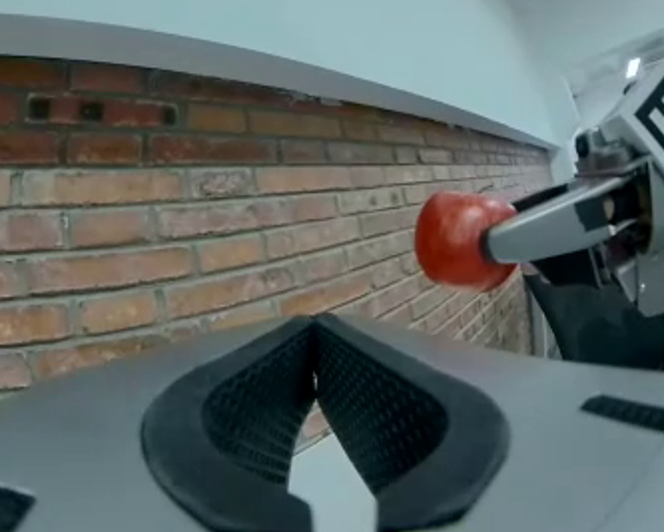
How far into the scene is the point at column 505, row 144, counting from the camera (feet)?
Answer: 4.8 ft.
How far from the point at column 535, row 66 is the point at column 104, row 264 (feet)?
Answer: Straight line: 10.6 ft.
Need the farther of the point at column 116, row 287 and the point at column 573, row 54 from the camera.
Answer: The point at column 573, row 54, it's more distant.
distance from camera to the point at column 429, row 96 (feet)?
Answer: Looks like 2.1 ft.
Between the point at column 535, row 66 and the point at column 104, row 264, which is further from where the shot was taken?
Answer: The point at column 535, row 66, it's more distant.
